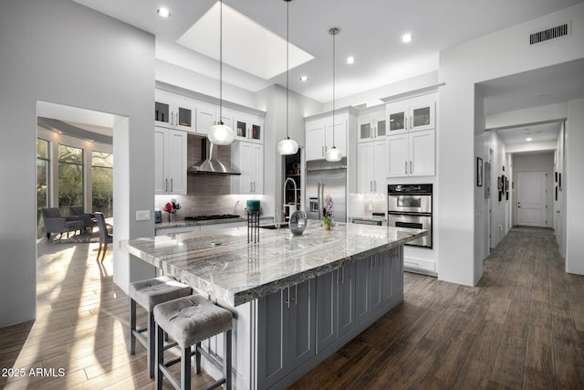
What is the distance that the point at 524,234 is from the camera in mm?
8773

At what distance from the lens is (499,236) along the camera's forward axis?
24.3ft

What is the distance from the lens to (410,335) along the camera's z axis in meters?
2.62

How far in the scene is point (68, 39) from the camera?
3062 millimetres

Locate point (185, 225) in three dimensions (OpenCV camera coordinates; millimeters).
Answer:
(-1593, 451, 4164)

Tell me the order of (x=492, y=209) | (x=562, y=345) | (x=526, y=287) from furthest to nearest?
(x=492, y=209), (x=526, y=287), (x=562, y=345)

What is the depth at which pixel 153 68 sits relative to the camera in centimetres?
376

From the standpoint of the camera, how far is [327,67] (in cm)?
473

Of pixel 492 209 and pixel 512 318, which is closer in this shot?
pixel 512 318

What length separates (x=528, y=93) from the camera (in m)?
4.24

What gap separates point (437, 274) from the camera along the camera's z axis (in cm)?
433

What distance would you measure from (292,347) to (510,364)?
1.75 m

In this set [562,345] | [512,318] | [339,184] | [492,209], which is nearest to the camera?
[562,345]

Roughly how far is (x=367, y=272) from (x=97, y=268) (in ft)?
15.4

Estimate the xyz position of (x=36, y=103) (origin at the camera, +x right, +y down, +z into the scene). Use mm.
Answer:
(-2685, -961, 2926)

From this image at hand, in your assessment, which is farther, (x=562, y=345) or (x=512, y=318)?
(x=512, y=318)

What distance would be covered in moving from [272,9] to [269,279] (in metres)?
3.13

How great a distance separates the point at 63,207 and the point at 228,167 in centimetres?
717

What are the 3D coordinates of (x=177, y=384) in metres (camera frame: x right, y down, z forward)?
(-0.69, 1.14, 1.68)

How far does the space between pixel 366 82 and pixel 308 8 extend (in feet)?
8.46

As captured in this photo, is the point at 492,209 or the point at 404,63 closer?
the point at 404,63

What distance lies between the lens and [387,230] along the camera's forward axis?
10.4 feet

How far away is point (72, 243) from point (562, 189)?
11153mm
